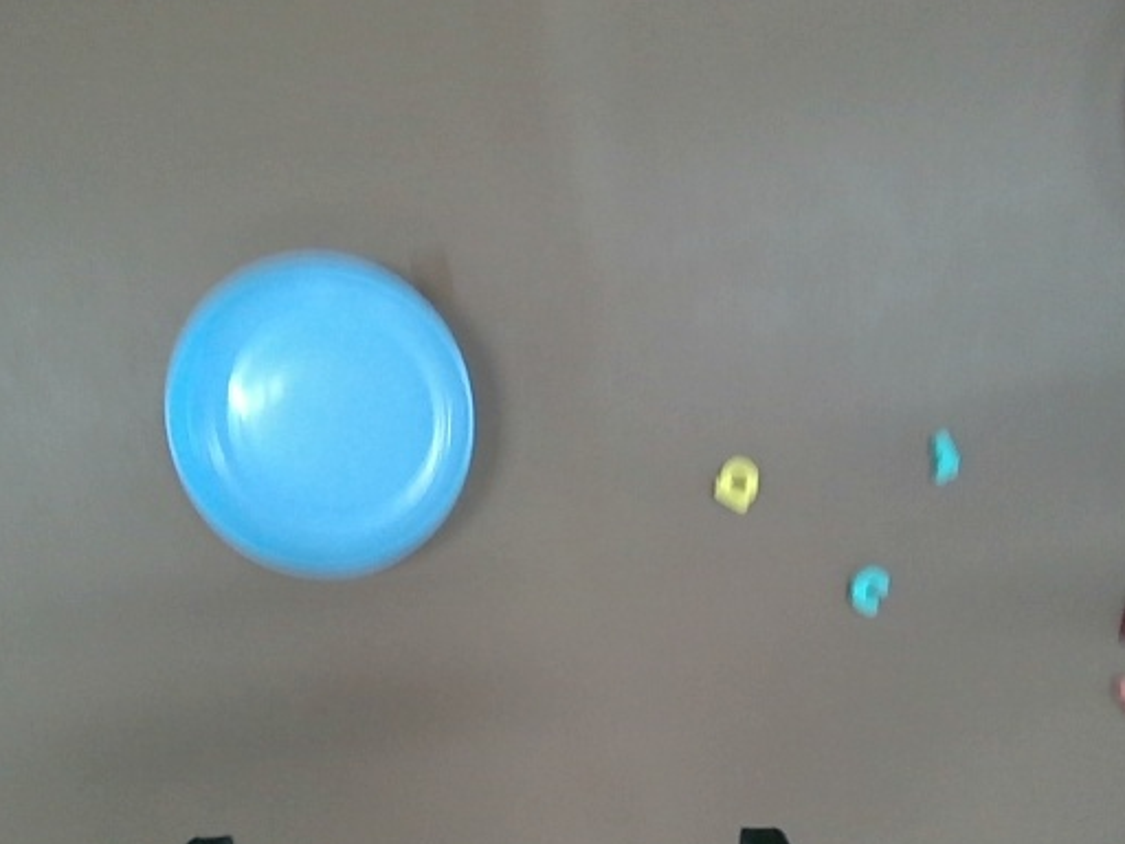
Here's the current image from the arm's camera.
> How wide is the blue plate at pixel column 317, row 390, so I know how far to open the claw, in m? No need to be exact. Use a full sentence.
Side to side, the width of the blue plate at pixel column 317, row 390 is about 0.20 meters.
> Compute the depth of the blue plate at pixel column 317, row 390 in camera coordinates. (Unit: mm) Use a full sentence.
Relative to the camera, the blue plate at pixel column 317, row 390 sits at a depth of 557 millimeters.
